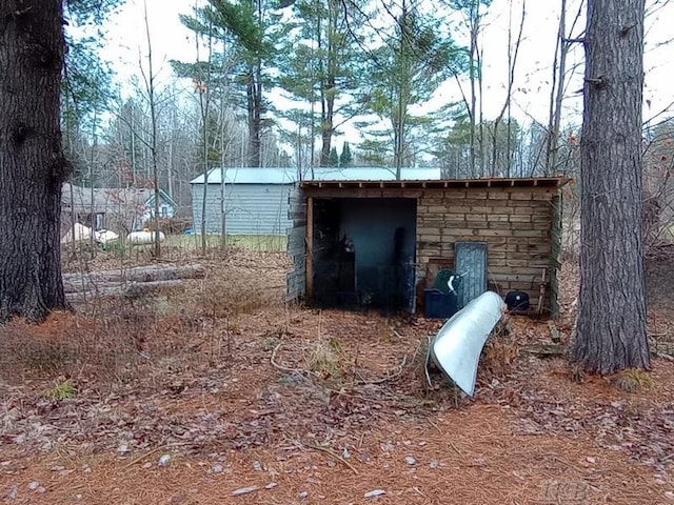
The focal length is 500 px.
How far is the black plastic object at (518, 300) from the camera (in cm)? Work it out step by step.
Opposite edges: (504, 301), (529, 301)
Physical size ≈ 35.5 cm
Size in pixels = 529 − 504 = 25 px
Depth = focal length × physical size ÷ size in pixels = 500 × 35.5 ÷ 25 = 710.0 cm
